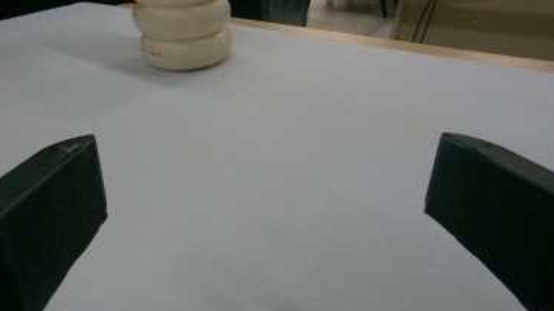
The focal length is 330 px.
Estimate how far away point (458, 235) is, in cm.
8.2
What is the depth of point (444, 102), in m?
0.273
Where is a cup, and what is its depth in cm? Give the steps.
Position in the image: (181, 21)
Edge pixels: (134, 22), (229, 18)
Apparent span = √((229 - 134)² + (22 - 18)²) = 95 px
Actual span ≈ 9.5 cm
Depth = focal length · actual span / apparent span = 330 · 9.5 / 95 = 33.0 cm
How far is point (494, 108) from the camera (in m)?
0.262
